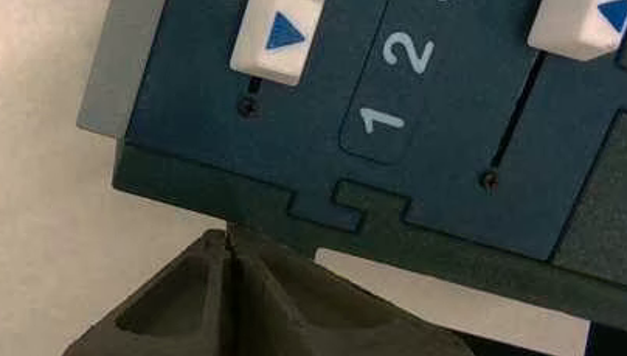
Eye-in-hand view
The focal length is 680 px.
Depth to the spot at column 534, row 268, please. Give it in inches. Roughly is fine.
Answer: 6 inches
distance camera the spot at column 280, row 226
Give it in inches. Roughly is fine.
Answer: 6 inches
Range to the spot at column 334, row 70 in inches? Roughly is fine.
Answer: 5 inches
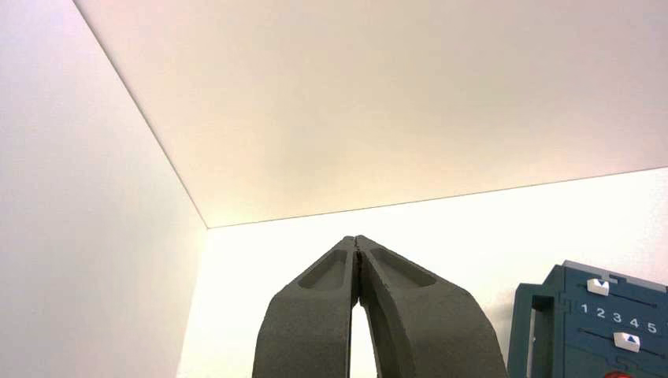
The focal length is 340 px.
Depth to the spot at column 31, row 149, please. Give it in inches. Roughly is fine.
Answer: 13 inches
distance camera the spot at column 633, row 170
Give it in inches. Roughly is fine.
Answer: 23 inches
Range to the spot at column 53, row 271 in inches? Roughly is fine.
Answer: 13 inches
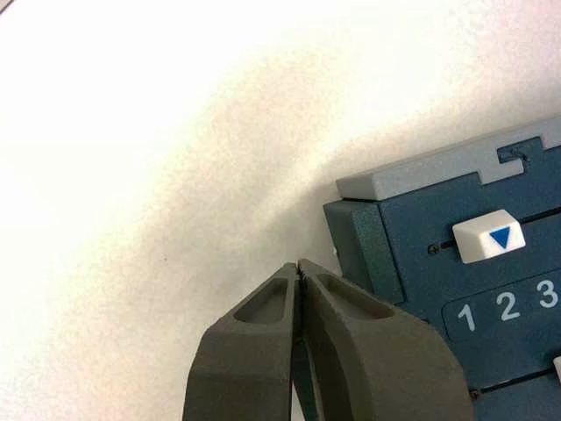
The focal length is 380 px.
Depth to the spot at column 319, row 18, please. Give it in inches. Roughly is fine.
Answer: 8 inches
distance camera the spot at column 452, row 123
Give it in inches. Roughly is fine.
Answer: 8 inches
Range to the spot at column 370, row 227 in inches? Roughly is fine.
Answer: 5 inches
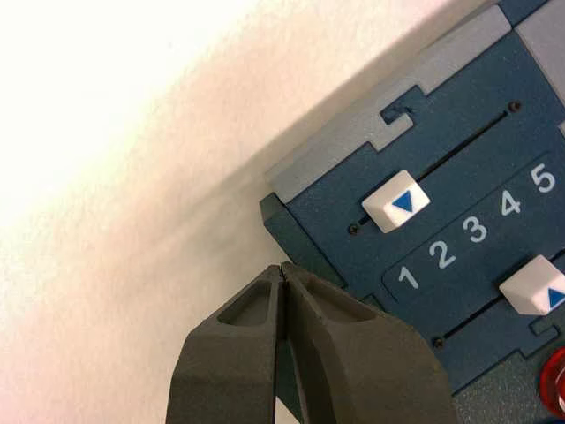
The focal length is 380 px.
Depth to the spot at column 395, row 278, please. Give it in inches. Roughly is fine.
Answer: 6 inches
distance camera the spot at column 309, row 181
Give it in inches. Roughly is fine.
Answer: 6 inches
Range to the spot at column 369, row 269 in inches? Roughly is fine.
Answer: 6 inches
